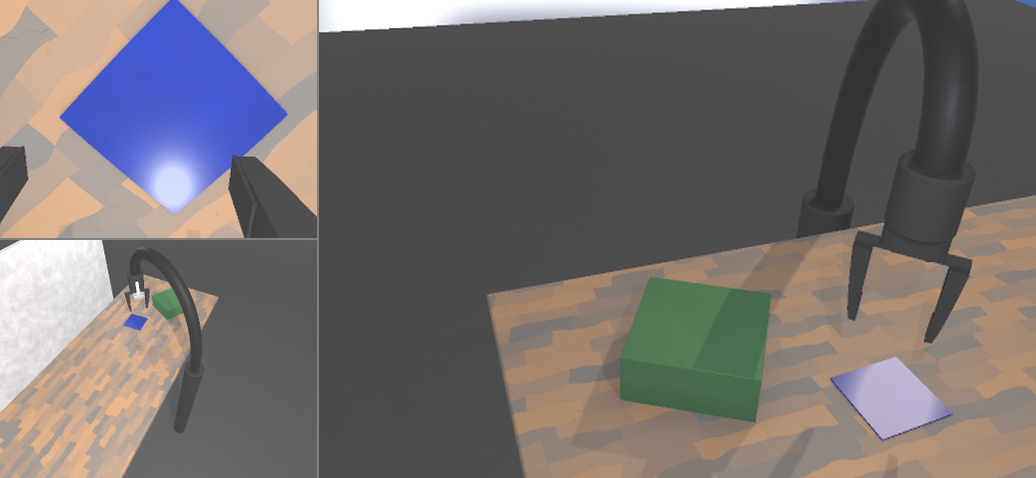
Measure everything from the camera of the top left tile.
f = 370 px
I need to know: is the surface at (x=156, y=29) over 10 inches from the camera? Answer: no
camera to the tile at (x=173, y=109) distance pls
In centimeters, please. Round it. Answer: 22 centimeters or so.
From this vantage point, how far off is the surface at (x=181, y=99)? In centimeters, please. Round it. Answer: 22 centimeters, roughly.
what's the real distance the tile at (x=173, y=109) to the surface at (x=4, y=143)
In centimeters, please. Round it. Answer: I get 12 centimeters.
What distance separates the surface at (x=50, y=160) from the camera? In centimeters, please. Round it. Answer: Maybe 24 centimeters.
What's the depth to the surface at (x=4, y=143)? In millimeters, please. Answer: About 234 millimeters.
